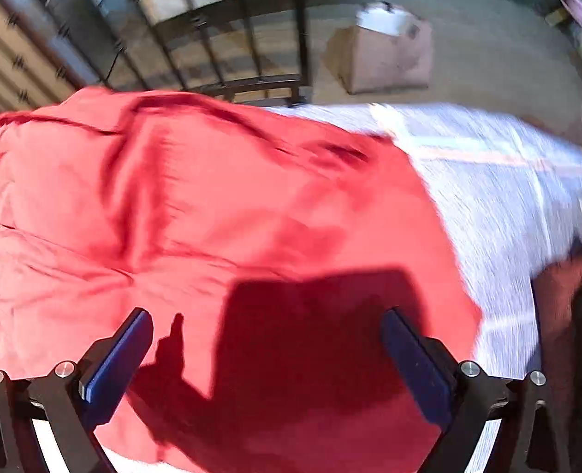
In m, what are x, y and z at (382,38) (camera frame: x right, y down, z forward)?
(0.245, -0.500, 0.569)

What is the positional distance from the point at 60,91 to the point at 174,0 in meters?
0.52

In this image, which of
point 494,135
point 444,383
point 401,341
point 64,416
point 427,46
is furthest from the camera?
point 427,46

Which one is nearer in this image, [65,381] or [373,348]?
[65,381]

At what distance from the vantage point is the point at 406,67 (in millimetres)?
667

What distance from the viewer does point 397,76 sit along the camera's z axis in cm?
70.3

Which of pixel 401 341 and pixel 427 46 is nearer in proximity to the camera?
pixel 401 341

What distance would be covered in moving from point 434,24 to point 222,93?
3.386ft

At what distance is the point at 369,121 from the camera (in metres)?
0.25

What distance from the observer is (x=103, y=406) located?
2.31 inches

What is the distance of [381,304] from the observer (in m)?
0.12

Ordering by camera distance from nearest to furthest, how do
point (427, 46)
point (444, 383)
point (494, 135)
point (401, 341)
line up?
1. point (444, 383)
2. point (401, 341)
3. point (494, 135)
4. point (427, 46)

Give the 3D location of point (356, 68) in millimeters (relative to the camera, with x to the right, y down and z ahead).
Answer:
(193, -469, 687)

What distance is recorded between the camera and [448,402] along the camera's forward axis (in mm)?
59

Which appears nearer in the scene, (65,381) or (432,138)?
(65,381)

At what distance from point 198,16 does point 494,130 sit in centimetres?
63.0

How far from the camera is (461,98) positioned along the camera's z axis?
76.3cm

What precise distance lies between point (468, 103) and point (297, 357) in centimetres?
102.0

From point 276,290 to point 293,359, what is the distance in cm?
3.4

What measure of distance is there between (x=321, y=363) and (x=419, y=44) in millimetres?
816

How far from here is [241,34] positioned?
0.92 m

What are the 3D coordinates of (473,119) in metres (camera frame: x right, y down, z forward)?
(0.189, -0.116, 0.228)

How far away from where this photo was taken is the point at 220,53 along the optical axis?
89.4 cm
